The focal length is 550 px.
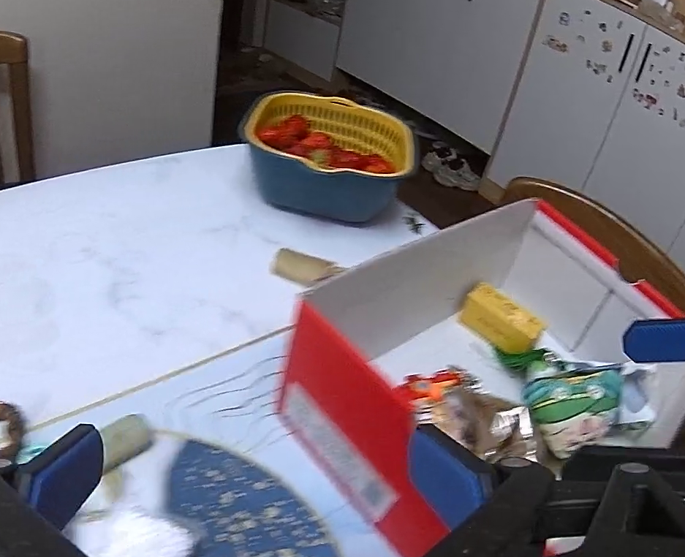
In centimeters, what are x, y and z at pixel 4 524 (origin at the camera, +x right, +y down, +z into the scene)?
(-4.9, 3.7, 6.4)

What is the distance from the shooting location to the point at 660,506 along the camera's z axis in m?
0.078

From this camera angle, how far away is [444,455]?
0.408ft

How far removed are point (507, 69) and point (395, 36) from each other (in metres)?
0.602

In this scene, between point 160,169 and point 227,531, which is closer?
point 227,531

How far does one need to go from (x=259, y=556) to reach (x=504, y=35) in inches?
83.26

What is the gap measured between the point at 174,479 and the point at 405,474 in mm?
145

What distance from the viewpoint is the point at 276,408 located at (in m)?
0.370

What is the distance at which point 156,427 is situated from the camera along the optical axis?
0.342 metres

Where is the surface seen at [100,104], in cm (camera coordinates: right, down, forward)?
(-57.0, -42.8, 118.2)

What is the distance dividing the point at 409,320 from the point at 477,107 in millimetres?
1957

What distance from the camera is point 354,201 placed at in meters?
0.532

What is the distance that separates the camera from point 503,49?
1.974 meters

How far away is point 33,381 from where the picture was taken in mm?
341

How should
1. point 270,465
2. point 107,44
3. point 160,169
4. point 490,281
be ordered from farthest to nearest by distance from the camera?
point 107,44 → point 160,169 → point 490,281 → point 270,465

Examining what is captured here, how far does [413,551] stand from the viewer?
0.977 feet

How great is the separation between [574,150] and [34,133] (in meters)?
1.784

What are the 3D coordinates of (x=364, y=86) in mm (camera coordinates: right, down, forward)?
(133, -980, 2691)

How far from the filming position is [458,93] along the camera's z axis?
221.3cm

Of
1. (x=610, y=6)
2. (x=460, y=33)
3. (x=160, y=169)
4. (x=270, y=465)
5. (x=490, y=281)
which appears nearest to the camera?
(x=270, y=465)

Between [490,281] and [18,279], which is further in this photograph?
[490,281]

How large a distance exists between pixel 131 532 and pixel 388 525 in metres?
0.153

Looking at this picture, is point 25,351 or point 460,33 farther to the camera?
point 460,33
